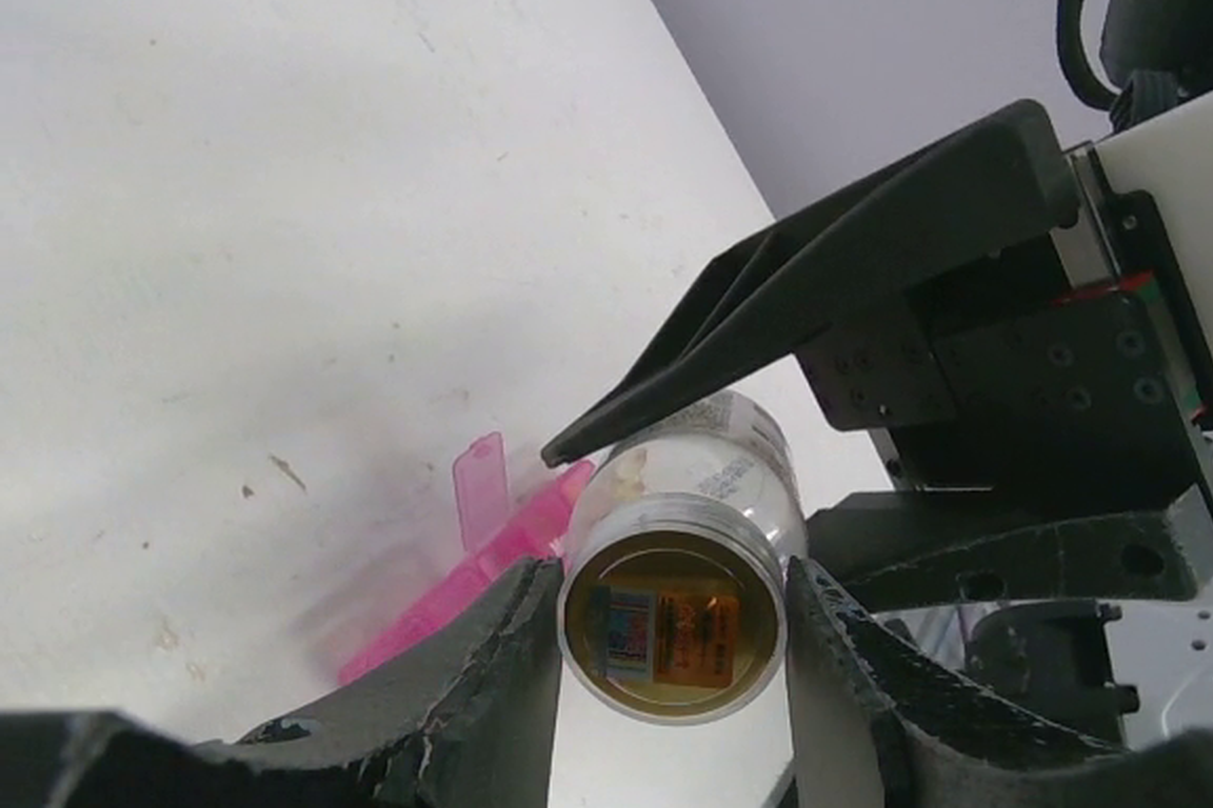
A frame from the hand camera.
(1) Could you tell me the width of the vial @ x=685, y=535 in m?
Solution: around 0.040 m
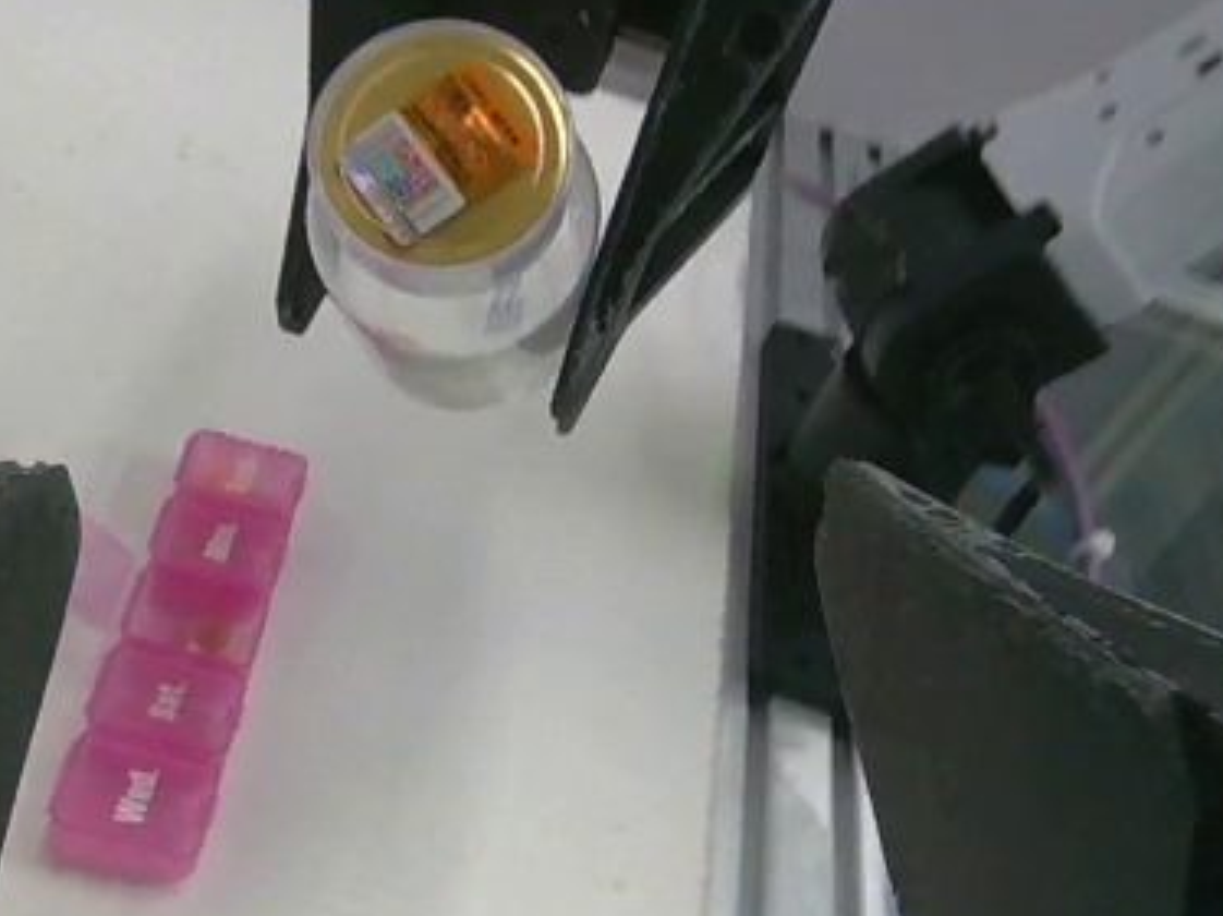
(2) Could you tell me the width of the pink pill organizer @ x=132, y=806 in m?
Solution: around 0.036 m
